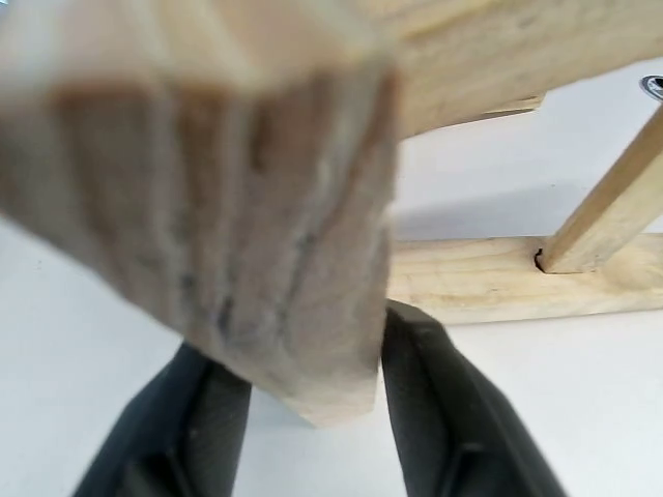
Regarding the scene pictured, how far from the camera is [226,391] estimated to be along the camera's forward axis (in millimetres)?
68

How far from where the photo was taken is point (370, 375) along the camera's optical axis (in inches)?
3.61

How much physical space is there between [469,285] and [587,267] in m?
0.06

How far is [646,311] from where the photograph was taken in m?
0.16

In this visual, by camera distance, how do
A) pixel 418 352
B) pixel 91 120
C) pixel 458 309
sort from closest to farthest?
pixel 91 120, pixel 418 352, pixel 458 309

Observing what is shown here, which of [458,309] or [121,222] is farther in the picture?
[458,309]

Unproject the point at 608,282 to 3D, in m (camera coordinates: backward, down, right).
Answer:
(-0.146, 0.004, 0.131)

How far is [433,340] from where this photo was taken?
68 millimetres

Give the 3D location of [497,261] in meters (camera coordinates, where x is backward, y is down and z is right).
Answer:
(-0.151, -0.006, 0.082)

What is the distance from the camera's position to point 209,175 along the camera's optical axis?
0.04 m

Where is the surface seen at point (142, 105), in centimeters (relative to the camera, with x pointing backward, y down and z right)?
(-3.8, -2.0, -2.2)

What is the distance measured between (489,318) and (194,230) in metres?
0.14

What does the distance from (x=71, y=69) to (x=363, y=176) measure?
0.04 meters

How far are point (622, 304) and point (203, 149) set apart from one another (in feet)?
0.63

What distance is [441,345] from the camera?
67 millimetres

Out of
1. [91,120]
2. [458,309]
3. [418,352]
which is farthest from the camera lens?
[458,309]

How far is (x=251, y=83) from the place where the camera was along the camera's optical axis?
38mm

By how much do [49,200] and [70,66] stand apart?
0.056 ft

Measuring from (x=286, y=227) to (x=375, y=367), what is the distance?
0.05 m

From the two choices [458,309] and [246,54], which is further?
[458,309]

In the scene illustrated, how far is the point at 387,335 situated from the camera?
7.8 cm

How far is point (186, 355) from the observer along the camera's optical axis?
67 mm

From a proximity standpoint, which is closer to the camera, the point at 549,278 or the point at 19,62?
the point at 19,62
